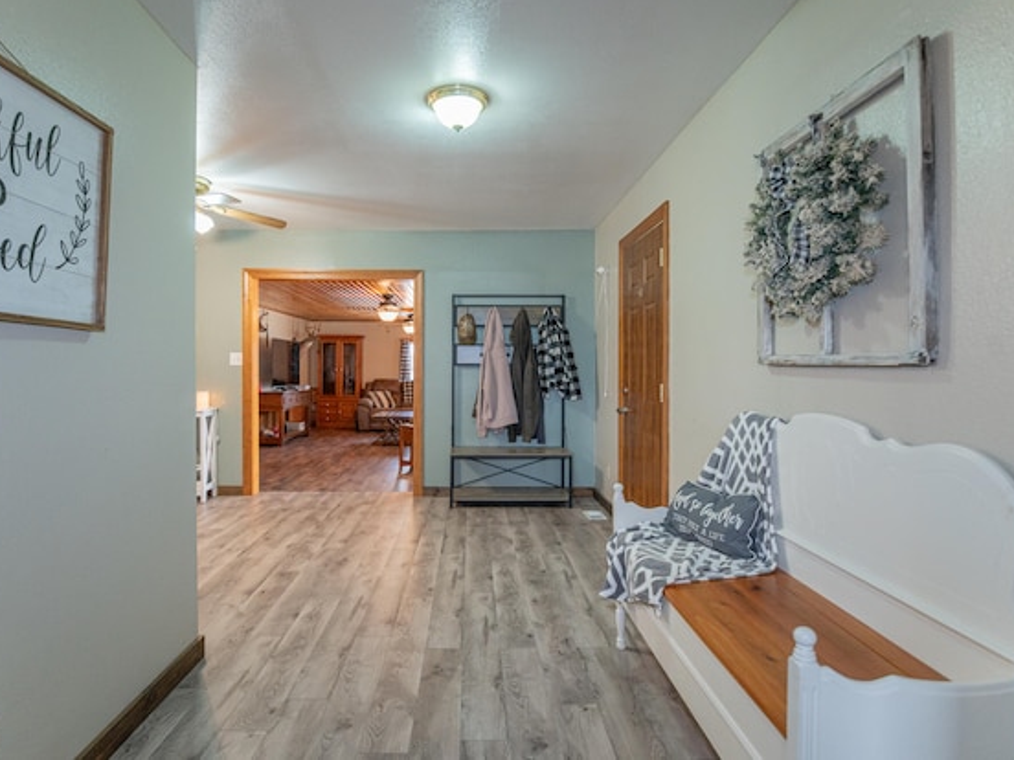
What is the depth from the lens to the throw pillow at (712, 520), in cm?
199.3
